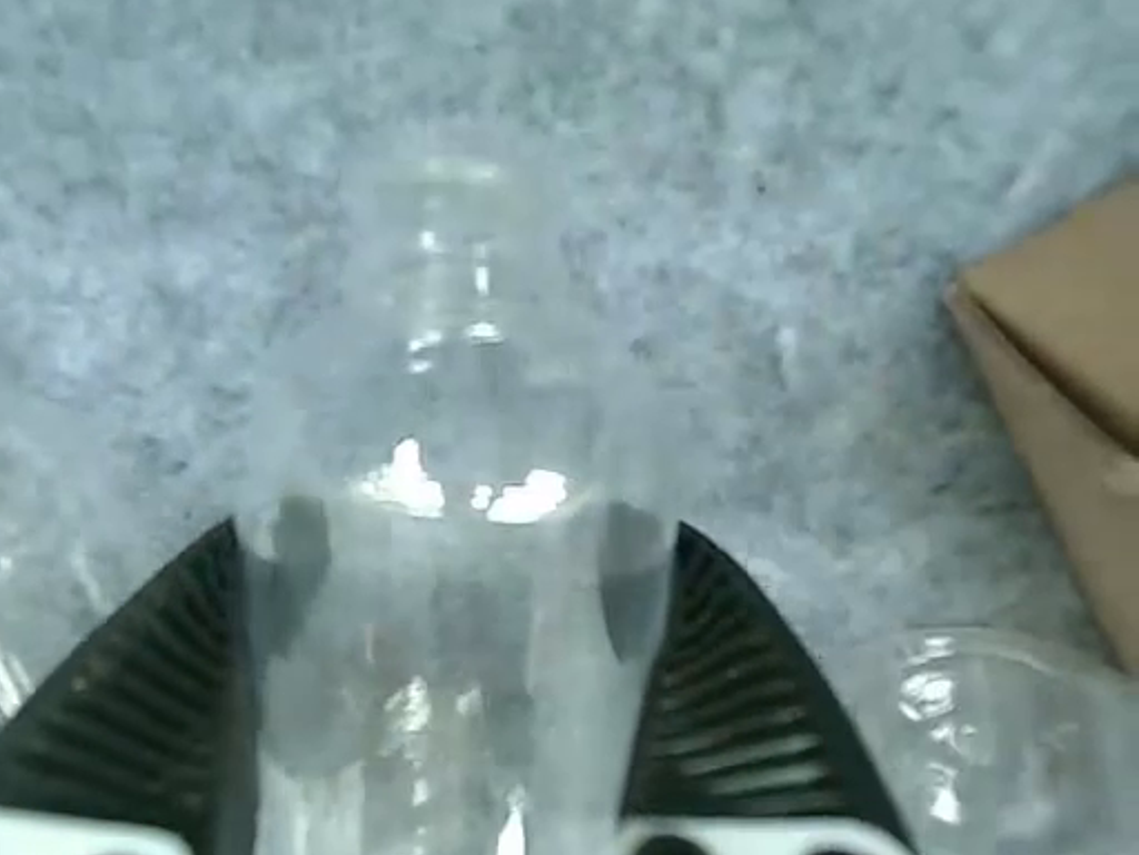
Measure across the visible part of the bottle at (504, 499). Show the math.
Actual span ≈ 4.6 cm
Opposite edges: (240, 508), (652, 495)
Span in pixels = √((652 − 240)² + (508 − 495)²) = 412 px
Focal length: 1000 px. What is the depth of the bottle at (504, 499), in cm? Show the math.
Distance from the camera = focal length × actual span / span in pixels = 1000 × 4.6 / 412 = 11.2 cm
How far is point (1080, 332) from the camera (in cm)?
8.8
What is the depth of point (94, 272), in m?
0.109
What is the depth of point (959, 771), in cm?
13.3
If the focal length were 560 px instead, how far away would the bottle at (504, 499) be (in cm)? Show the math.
Distance from the camera = focal length × actual span / span in pixels = 560 × 4.6 / 412 = 6.3 cm
